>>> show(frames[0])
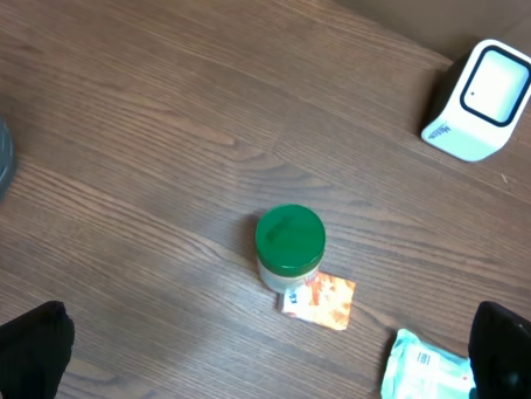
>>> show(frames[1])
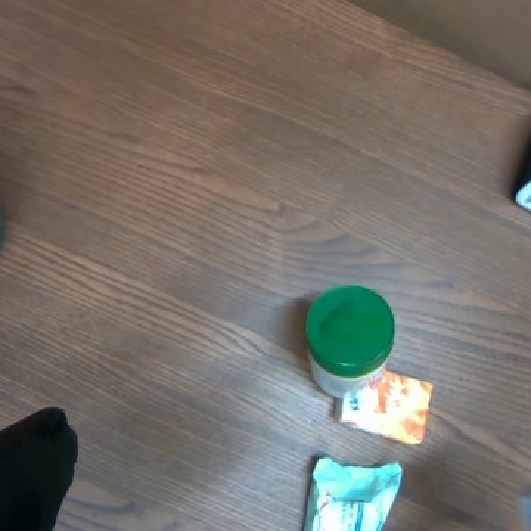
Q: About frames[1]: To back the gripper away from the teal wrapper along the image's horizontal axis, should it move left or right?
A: Left
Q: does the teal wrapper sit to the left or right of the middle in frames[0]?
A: Right
